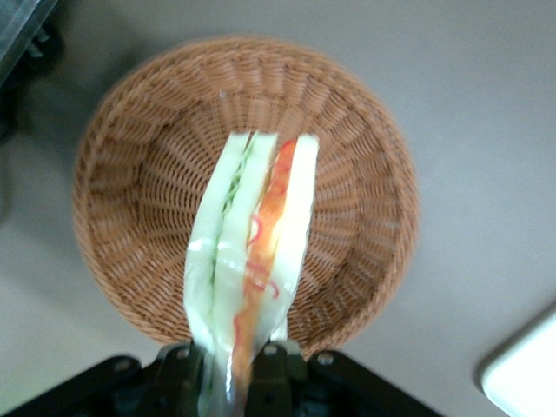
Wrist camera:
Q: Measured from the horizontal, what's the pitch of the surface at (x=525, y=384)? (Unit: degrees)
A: 0 degrees
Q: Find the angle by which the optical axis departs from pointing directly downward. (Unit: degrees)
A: 17 degrees
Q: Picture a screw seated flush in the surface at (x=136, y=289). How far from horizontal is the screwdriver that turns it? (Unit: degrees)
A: 30 degrees
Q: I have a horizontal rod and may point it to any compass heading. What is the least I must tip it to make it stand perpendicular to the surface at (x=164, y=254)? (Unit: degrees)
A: 88 degrees
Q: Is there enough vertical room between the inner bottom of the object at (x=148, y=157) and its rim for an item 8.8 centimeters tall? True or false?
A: false
